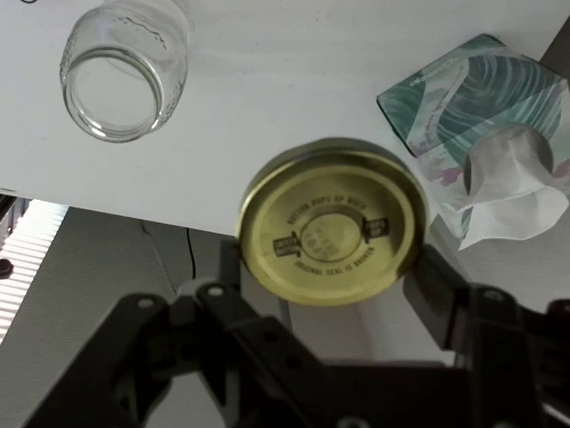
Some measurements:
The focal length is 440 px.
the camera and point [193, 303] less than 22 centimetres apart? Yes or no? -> Yes.
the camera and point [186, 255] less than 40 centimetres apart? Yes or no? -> No.
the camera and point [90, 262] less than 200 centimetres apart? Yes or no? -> Yes.
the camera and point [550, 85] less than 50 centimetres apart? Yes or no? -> Yes.
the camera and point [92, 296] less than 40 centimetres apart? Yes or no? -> No.
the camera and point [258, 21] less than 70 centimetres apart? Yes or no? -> Yes.
